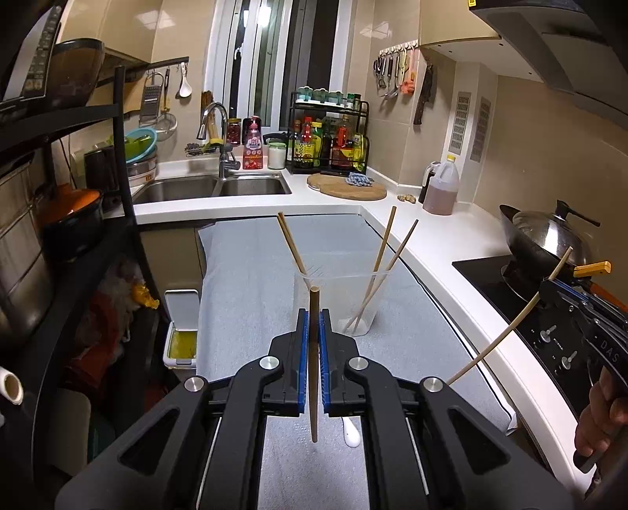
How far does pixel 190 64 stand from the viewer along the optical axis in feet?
2.667

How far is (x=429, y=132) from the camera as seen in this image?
2.812ft

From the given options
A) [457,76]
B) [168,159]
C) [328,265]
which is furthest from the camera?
[168,159]

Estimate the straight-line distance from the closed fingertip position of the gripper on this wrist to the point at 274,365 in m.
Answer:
0.055

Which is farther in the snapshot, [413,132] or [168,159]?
[168,159]

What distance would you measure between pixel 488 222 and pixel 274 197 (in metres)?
0.904

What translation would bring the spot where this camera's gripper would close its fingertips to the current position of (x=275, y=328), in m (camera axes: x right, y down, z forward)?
(-0.071, 0.099, 0.292)

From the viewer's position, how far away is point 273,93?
3.627ft

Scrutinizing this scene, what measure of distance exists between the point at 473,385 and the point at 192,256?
35.43 inches

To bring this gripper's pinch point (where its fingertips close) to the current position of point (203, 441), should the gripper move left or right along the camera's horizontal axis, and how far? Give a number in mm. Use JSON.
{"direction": "left", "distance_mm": 32}

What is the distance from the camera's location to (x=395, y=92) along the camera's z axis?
85.4 centimetres

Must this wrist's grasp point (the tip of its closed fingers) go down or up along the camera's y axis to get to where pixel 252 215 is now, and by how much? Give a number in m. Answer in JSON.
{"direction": "up", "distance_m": 0.166}

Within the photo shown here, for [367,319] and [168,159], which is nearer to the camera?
[367,319]

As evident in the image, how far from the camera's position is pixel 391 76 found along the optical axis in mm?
855

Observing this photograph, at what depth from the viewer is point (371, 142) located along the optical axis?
1.130 m

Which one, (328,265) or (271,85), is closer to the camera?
(328,265)

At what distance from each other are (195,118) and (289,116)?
49.6 centimetres

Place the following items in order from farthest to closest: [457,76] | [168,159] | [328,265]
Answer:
[168,159] > [457,76] > [328,265]

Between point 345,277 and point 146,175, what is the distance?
3.670 ft

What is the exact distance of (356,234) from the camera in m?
0.743

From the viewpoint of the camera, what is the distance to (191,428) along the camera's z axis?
46mm

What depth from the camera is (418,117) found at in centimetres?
80.7

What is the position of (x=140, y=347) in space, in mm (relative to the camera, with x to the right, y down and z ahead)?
(-600, 319, 629)

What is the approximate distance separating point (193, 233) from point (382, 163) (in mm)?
882

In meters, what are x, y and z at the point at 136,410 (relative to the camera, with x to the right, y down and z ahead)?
(-0.514, 0.449, 0.438)

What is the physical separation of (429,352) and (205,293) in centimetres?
47.1

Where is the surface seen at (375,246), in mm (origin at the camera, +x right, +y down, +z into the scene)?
(180, -24, 694)
